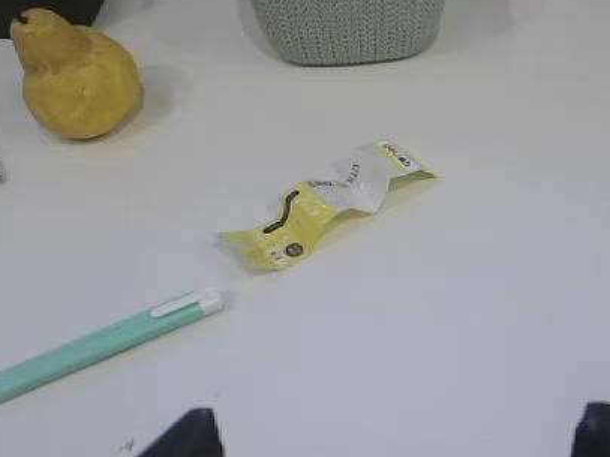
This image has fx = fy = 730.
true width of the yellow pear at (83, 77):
6.7 centimetres.
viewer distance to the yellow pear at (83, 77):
46.2 centimetres.
